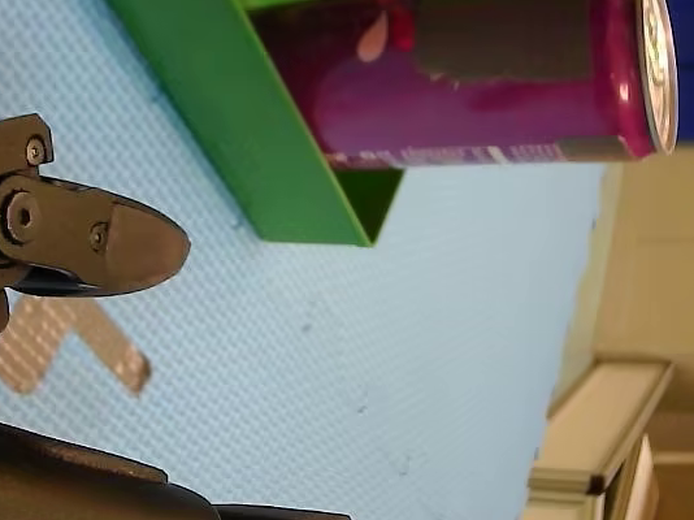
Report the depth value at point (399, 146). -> 28.9 cm.
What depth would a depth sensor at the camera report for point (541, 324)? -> 61.4 cm.
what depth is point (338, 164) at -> 30.9 cm.
